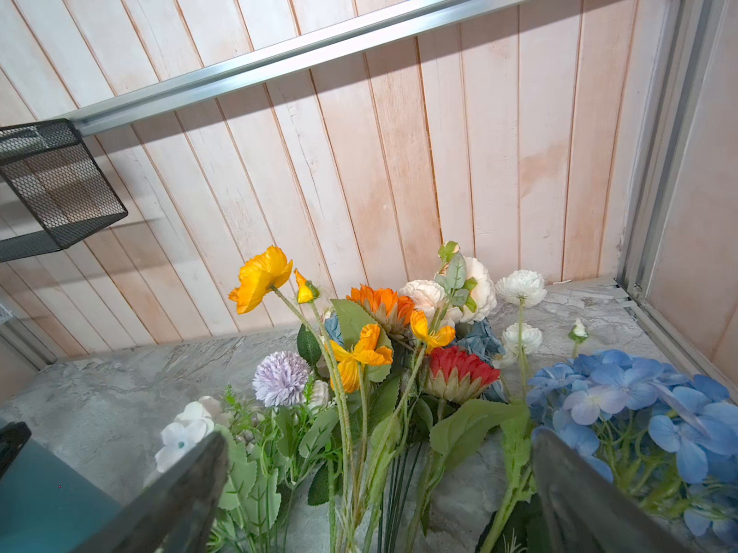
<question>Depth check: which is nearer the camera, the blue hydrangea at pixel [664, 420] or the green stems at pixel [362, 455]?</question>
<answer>The blue hydrangea sits closer.</answer>
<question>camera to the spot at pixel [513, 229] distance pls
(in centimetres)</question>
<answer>It's roughly 48.0 cm from the lens.</answer>
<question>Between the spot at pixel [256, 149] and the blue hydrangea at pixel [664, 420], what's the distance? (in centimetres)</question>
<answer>Best guess: 52.1 cm.</answer>
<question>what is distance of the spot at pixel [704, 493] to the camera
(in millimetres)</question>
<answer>Around 221 mm.</answer>
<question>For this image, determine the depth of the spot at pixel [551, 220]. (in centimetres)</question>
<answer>Close to 46.6 cm.</answer>
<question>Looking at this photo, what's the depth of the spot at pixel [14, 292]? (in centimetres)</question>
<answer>About 65.1 cm.</answer>
